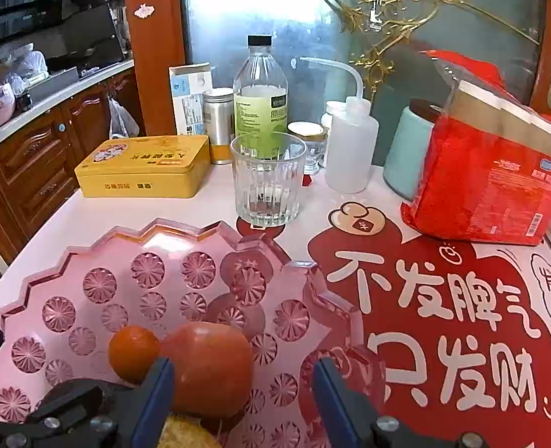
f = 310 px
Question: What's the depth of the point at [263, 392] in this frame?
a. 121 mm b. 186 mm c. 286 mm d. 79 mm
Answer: b

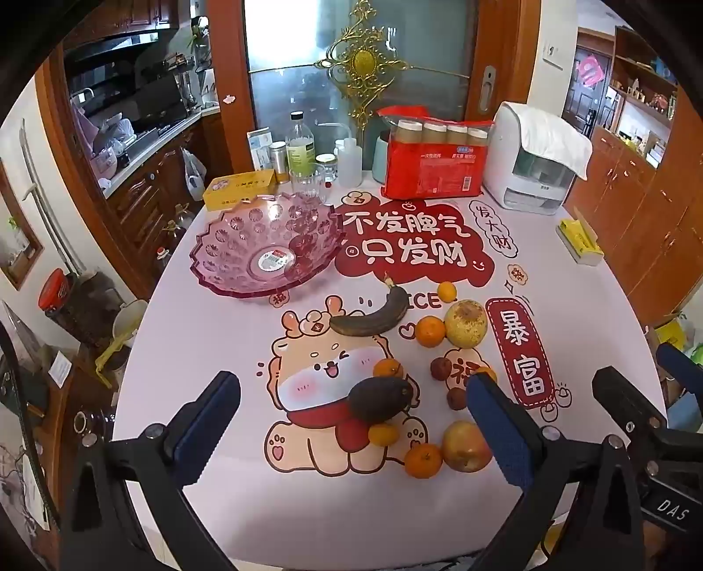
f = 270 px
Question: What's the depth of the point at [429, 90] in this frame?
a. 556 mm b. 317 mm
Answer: a

